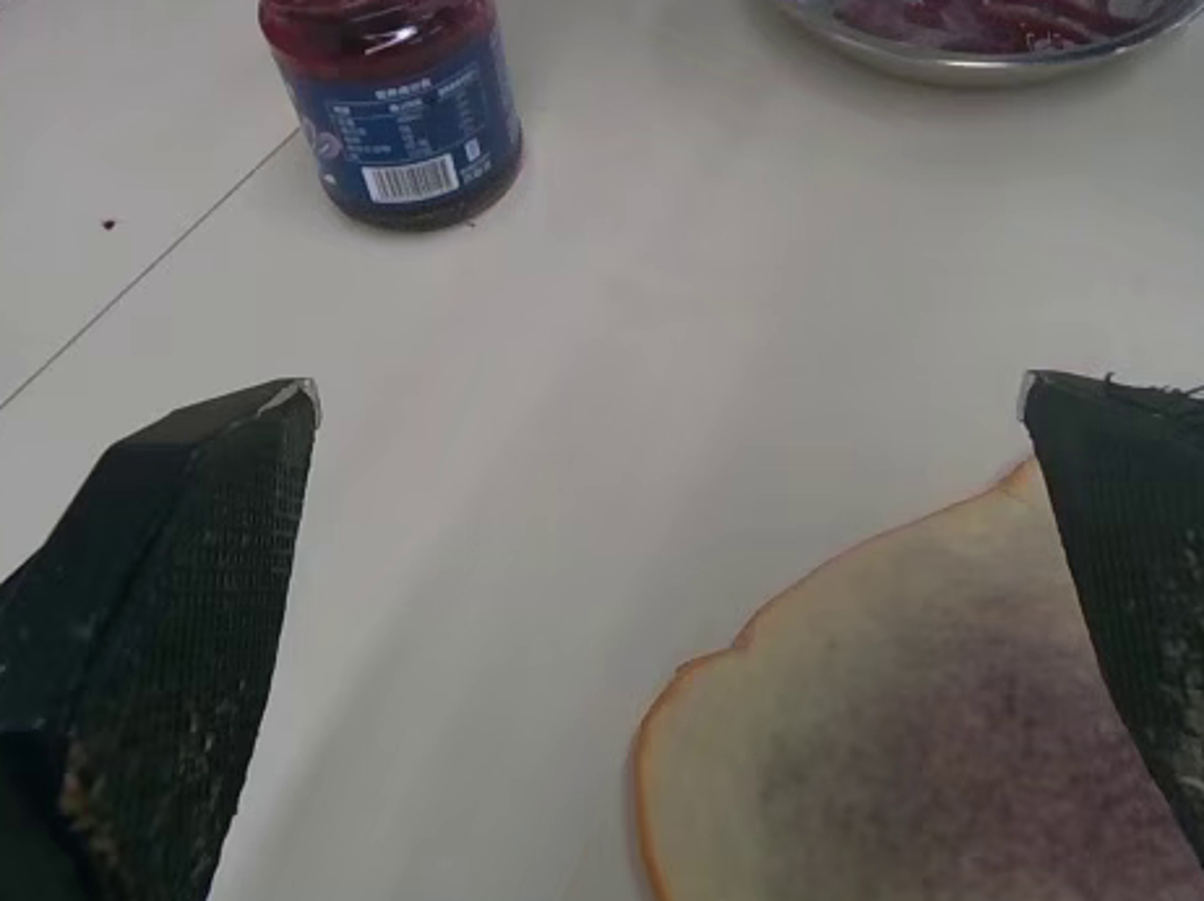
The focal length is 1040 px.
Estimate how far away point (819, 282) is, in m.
0.254
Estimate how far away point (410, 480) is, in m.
0.231
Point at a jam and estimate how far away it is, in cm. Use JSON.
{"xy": [389, 48], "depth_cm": 23.5}
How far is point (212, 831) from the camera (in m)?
0.073
